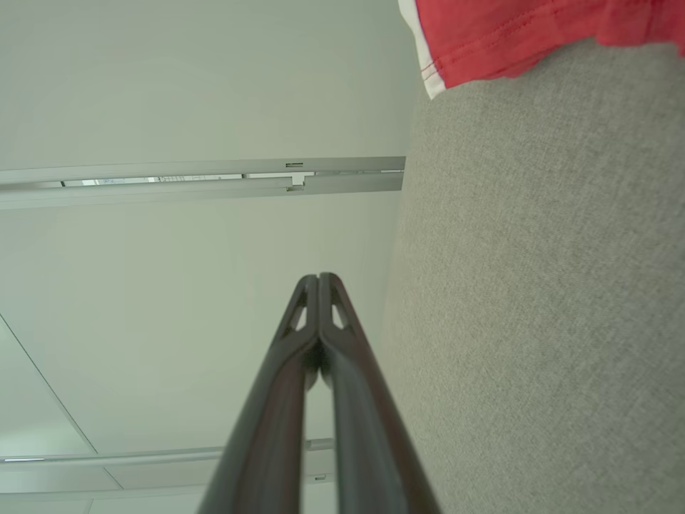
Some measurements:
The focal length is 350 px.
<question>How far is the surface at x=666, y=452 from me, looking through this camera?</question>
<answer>13.1 centimeters</answer>
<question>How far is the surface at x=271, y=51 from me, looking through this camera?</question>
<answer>56.4 centimeters</answer>
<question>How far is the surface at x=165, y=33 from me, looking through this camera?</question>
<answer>52.9 centimeters</answer>
